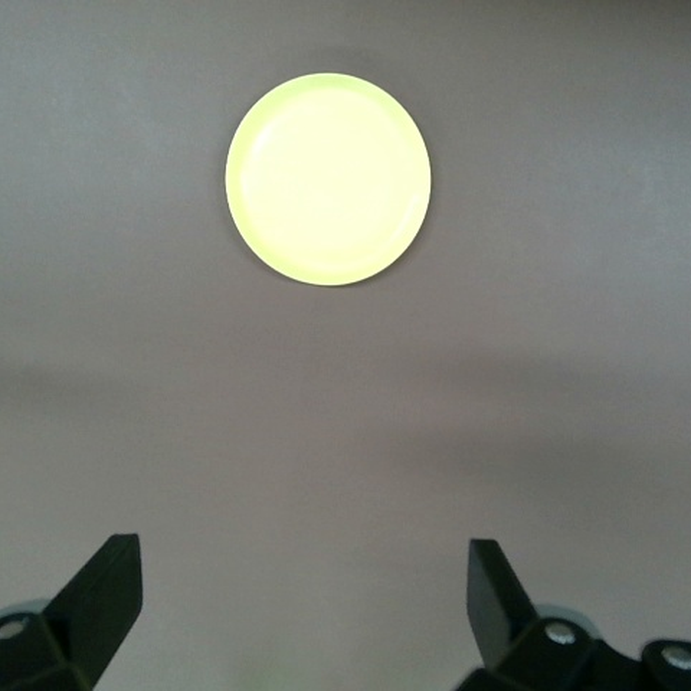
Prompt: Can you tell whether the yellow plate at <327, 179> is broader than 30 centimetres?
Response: Nope.

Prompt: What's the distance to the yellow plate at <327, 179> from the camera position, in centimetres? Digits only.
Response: 51.4

